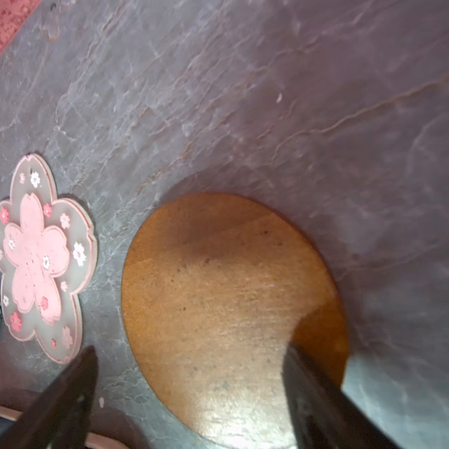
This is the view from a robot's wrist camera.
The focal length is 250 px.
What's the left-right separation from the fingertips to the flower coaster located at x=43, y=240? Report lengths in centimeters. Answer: Estimate: 11.6 centimeters to the left.
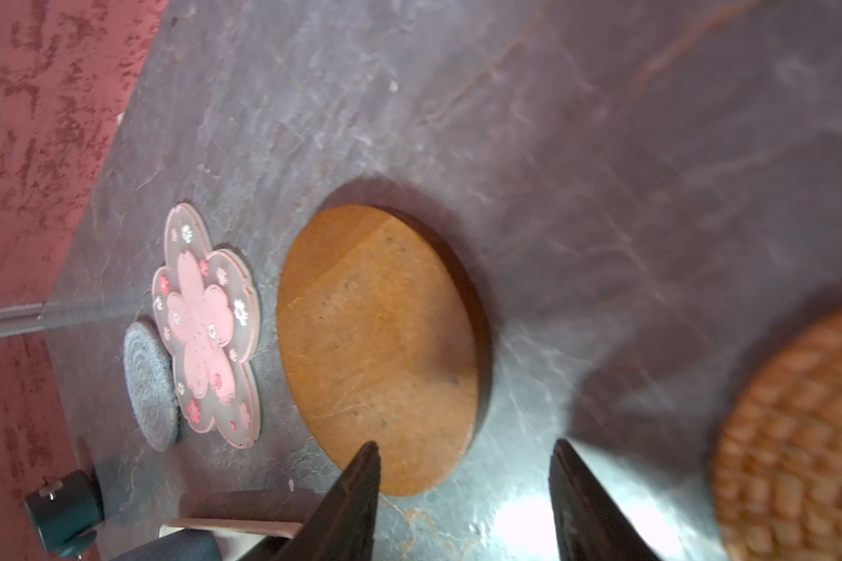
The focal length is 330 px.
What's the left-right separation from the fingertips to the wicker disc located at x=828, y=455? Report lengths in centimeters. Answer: Estimate: 7.7 centimeters to the right.
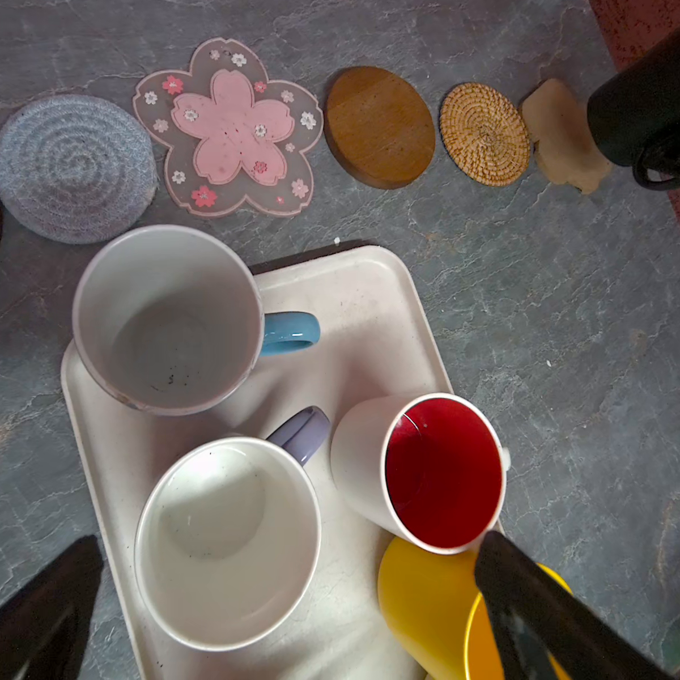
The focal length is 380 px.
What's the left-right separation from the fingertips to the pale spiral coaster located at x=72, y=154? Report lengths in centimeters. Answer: Estimate: 15.3 centimeters to the left.
